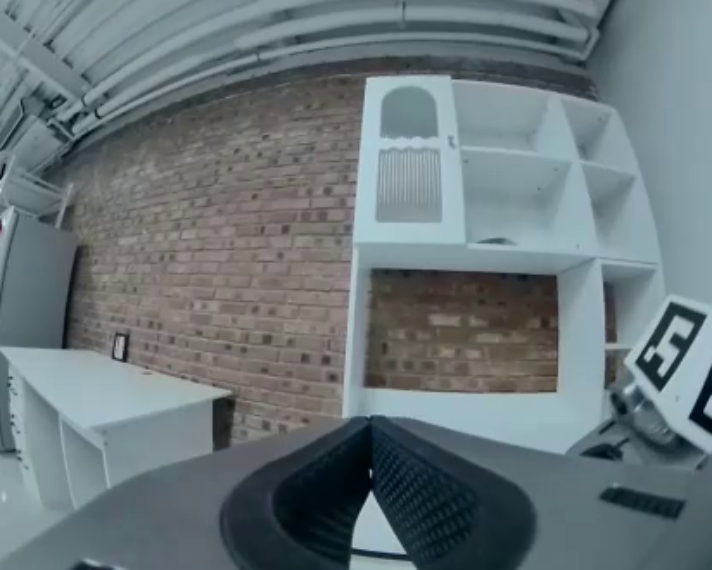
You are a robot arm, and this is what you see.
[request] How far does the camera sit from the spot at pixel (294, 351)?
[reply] Roughly 1.007m
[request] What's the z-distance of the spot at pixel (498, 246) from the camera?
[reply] Roughly 0.647m
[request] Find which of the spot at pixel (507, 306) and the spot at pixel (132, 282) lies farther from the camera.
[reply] The spot at pixel (132, 282)
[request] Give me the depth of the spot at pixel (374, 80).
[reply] Roughly 0.807m
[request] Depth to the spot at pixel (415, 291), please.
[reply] Roughly 0.968m
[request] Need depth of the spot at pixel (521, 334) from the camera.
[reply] Roughly 0.867m
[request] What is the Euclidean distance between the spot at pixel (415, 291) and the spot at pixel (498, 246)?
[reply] Roughly 0.381m
